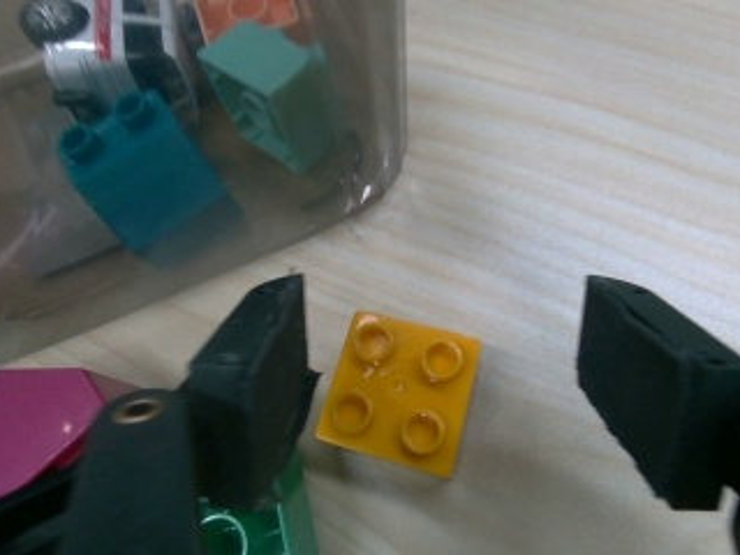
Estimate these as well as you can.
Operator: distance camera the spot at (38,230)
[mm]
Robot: 163 mm.
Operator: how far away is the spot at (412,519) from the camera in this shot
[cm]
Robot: 12.0 cm.
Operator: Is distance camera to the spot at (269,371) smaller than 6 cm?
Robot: Nope.
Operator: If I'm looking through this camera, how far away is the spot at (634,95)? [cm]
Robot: 15.7 cm.
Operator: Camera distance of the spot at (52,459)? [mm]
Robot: 109 mm.
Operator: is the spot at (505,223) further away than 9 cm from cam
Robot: Yep.
